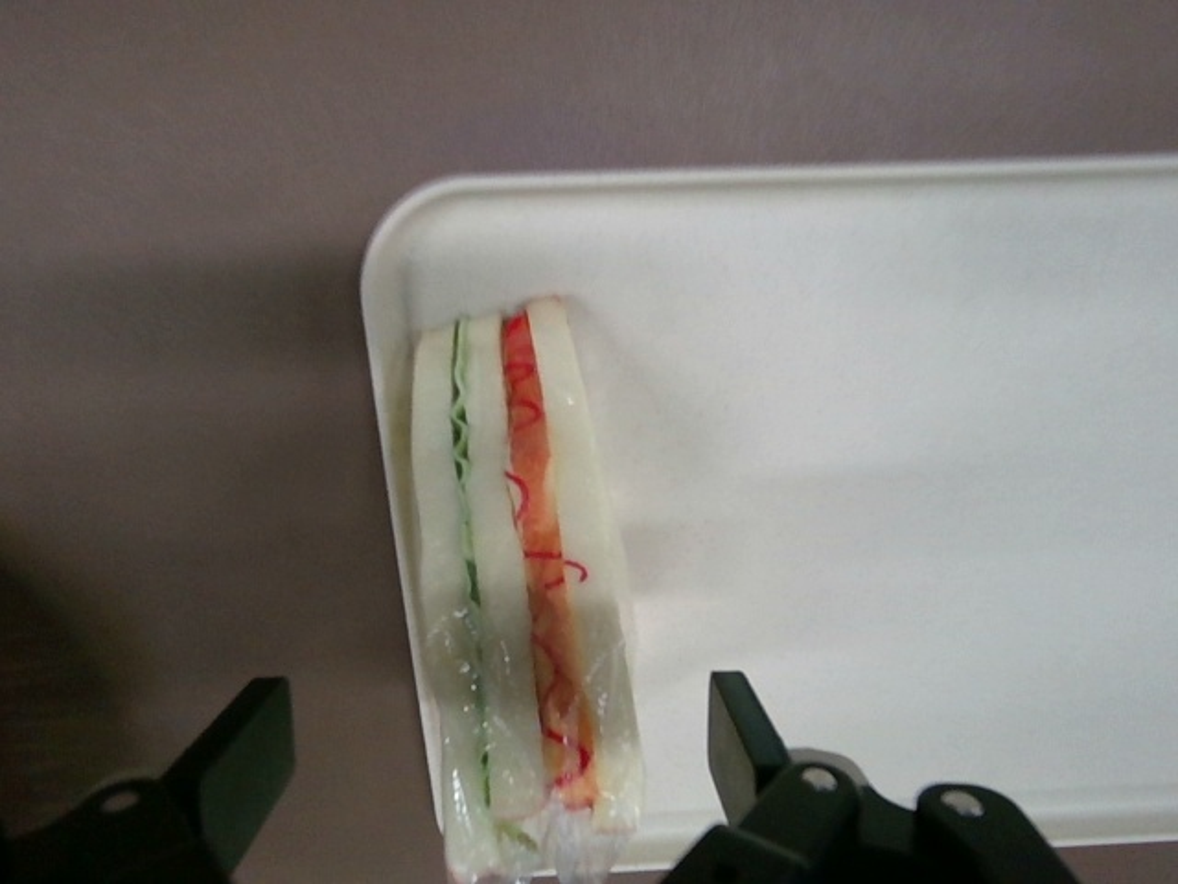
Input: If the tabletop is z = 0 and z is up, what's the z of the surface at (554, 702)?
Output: 8.8 cm
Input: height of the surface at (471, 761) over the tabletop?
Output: 9.2 cm
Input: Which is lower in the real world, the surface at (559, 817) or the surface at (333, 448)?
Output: The surface at (333, 448)
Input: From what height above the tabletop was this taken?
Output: 22.8 cm
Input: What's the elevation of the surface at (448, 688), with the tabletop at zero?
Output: 8.5 cm
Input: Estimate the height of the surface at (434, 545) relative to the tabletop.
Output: 6.4 cm
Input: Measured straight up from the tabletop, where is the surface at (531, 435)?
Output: 4.5 cm
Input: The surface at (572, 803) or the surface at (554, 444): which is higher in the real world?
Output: The surface at (572, 803)
